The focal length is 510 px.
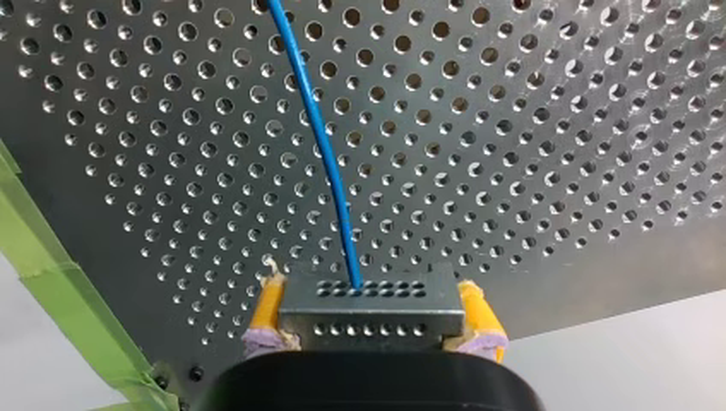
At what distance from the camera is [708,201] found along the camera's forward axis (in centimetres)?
30.6

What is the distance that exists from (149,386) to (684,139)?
39.1 centimetres

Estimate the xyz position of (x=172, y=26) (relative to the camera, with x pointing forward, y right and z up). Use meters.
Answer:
(0.258, -0.096, 0.096)

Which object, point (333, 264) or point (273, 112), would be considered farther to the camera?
point (333, 264)

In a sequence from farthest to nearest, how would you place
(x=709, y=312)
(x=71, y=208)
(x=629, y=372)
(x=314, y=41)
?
1. (x=629, y=372)
2. (x=709, y=312)
3. (x=71, y=208)
4. (x=314, y=41)

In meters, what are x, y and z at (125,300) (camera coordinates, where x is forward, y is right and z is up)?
(0.348, -0.161, -0.054)

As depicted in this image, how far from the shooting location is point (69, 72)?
0.887 ft

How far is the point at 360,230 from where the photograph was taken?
32.1 cm

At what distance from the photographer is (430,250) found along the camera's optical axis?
32.5 centimetres

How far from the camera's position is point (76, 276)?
33.8 cm

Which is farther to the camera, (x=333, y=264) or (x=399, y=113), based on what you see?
(x=333, y=264)

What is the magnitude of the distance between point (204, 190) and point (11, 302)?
0.559 feet

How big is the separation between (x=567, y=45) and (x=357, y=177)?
0.130m

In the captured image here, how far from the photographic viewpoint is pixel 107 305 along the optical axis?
13.80 inches

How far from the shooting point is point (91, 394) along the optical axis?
402 millimetres

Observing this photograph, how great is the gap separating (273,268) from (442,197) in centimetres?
11.8

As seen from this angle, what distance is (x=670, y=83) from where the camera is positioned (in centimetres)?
27.1

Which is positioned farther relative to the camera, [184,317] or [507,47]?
[184,317]

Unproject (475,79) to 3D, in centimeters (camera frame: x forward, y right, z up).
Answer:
(27.5, 5.9, 7.5)

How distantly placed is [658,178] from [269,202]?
0.230m

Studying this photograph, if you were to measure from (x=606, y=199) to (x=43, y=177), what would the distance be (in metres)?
0.330

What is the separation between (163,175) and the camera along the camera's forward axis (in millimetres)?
300

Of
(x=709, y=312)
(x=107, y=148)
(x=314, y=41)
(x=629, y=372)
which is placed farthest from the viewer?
(x=629, y=372)
